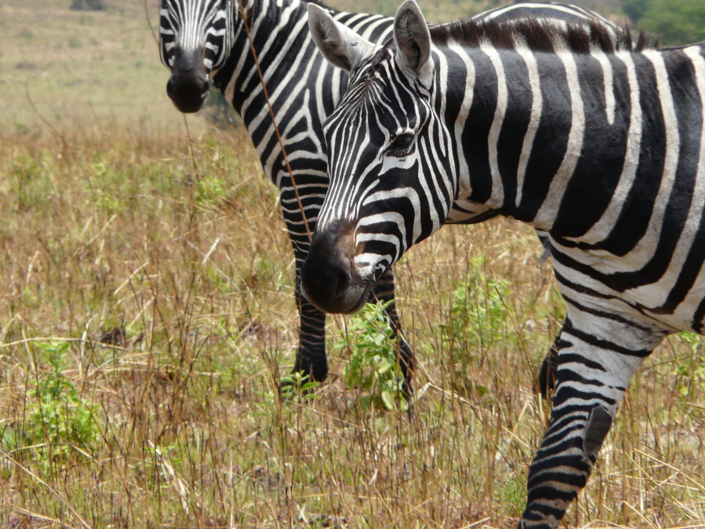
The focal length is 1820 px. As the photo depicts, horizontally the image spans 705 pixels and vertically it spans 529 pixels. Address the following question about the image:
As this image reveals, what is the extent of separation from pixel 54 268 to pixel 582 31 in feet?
24.0

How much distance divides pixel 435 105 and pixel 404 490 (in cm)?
199

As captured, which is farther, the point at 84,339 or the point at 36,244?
the point at 36,244

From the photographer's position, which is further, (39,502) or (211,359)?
(211,359)

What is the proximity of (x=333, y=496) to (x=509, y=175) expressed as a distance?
2.06m

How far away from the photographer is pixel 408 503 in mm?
6428

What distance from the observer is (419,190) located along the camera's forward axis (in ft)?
16.8

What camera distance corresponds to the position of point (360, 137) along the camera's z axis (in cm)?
508

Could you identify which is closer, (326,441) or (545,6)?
(326,441)

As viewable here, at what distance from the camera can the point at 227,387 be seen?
9.36 meters

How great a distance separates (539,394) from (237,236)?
5487 mm

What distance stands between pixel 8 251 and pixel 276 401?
5886mm

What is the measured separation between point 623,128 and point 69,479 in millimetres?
3103

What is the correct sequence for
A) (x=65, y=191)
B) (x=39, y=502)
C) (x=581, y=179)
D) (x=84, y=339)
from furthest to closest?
(x=65, y=191)
(x=84, y=339)
(x=39, y=502)
(x=581, y=179)

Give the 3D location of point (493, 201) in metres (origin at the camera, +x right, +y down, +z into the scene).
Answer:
(0.42, -0.19, 5.50)

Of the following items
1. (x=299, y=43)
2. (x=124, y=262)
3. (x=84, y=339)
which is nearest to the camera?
(x=84, y=339)

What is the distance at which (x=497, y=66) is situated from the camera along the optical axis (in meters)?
5.43

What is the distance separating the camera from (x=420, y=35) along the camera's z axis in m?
5.00

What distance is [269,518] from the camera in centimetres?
676

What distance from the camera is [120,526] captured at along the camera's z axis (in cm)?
655

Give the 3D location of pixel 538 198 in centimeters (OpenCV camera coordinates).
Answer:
(56, -20, 543)

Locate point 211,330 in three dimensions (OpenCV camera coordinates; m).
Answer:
(-0.79, 0.37, 10.30)

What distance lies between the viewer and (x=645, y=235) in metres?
5.31
